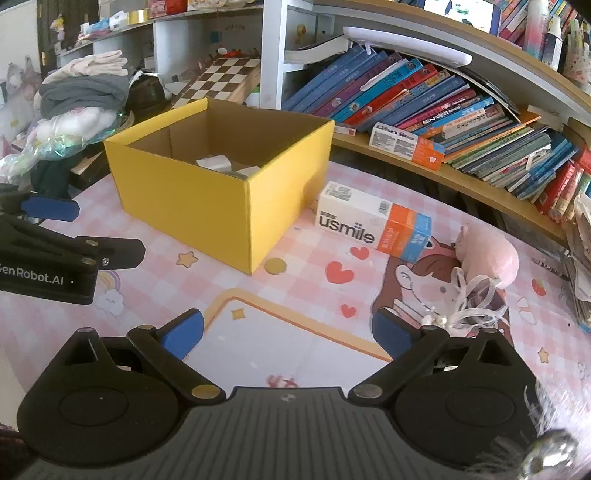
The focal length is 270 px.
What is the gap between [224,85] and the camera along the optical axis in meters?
0.505

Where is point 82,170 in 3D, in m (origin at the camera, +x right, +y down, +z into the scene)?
(-0.428, -0.160, 0.445)

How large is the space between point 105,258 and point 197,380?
0.335ft

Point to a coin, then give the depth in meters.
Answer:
(274, 266), 0.319 meters

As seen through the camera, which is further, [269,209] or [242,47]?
[242,47]

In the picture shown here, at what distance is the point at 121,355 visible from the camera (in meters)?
0.070

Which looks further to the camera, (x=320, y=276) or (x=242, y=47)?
(x=242, y=47)

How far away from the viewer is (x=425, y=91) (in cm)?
42.7

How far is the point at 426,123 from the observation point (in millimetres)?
464

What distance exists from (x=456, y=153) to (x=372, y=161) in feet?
0.644

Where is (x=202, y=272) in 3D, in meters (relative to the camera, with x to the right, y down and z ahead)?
(-0.096, 0.030, 0.304)

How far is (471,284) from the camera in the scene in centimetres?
24.2

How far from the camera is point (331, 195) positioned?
339 millimetres

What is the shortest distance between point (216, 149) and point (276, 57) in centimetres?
21.5

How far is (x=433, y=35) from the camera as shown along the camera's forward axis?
371 millimetres

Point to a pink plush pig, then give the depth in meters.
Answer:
(488, 255), 0.270 meters

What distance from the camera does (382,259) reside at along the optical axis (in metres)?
0.341

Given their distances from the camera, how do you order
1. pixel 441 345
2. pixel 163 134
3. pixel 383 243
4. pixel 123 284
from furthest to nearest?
pixel 163 134 > pixel 383 243 > pixel 123 284 > pixel 441 345

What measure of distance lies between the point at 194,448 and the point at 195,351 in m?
0.219
